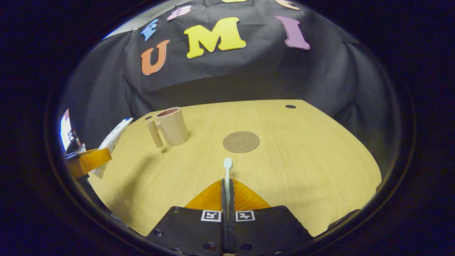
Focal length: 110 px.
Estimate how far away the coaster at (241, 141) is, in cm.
27.5
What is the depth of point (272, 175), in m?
0.171
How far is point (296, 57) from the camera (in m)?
0.386
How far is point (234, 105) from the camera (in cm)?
56.5
